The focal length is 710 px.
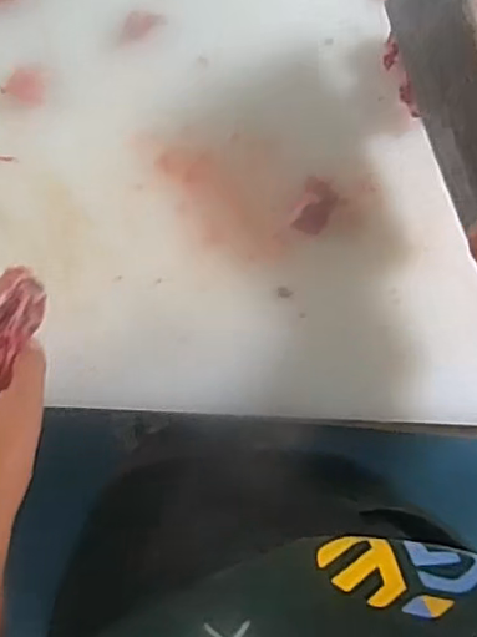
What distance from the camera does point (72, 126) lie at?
0.587 meters

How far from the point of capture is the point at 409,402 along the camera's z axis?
23.19 inches

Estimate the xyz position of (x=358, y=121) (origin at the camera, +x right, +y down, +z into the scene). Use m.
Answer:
(0.101, -0.170, 0.604)

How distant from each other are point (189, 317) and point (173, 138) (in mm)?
155

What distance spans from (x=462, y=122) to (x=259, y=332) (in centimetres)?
22.5

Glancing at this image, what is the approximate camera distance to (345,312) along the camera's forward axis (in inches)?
23.78

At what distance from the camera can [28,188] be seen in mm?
583

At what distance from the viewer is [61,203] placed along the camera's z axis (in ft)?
1.928

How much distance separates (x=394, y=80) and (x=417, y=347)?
225 mm

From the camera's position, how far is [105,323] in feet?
1.899

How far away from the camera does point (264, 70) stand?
0.601 m

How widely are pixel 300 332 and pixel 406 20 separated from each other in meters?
0.258

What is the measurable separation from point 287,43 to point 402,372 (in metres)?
0.294

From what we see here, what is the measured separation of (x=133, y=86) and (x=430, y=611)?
459 mm

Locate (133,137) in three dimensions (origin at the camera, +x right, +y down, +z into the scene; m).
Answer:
(-0.091, -0.157, 0.595)

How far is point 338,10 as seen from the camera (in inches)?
23.80

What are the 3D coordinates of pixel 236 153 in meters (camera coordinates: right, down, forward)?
(-0.003, -0.144, 0.605)

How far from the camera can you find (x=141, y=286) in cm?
59.2
